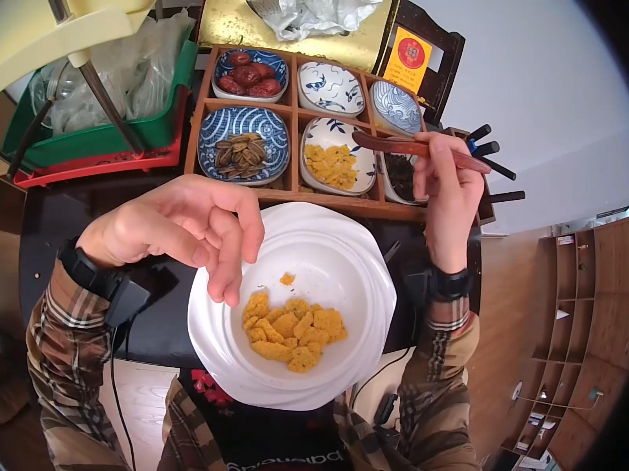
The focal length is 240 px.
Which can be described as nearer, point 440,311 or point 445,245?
point 445,245

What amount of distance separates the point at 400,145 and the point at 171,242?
0.22 meters

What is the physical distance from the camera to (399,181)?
308mm

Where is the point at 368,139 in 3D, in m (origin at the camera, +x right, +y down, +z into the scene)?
(0.059, -0.100, 0.237)

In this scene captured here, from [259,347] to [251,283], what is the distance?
0.07 meters

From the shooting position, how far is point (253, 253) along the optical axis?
0.16 m

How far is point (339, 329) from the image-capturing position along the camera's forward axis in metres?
0.26

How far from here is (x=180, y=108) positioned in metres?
0.23

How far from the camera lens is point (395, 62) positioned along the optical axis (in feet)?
1.13

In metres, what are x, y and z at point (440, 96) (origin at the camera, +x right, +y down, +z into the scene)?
(0.277, -0.290, 0.399)

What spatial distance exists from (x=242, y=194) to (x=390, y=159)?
0.748 ft

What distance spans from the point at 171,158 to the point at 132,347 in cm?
23.6

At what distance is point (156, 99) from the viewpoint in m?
0.18

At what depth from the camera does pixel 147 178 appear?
240mm

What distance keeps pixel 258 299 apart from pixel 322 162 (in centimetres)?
17.3

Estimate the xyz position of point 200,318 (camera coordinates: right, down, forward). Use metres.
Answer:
(-0.099, 0.074, 0.188)

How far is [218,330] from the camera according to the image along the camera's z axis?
7.62 inches

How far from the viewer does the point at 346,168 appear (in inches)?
11.56

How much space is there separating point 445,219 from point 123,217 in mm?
261
